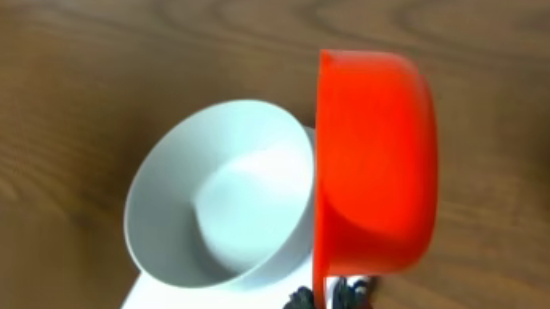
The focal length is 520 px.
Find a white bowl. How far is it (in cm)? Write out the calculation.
Pixel: (219, 198)
Opposite edges: (218, 105), (218, 286)
Apparent size = 286 - 105 = 181 px
Real size: about 11.1 cm
Depth = focal length * real size / apparent size = 520 * 11.1 / 181 = 31.9 cm
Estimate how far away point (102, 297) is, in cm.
38.6
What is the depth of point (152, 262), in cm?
29.1
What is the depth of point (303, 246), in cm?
28.3
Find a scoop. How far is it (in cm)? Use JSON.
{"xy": [374, 195], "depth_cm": 9.1}
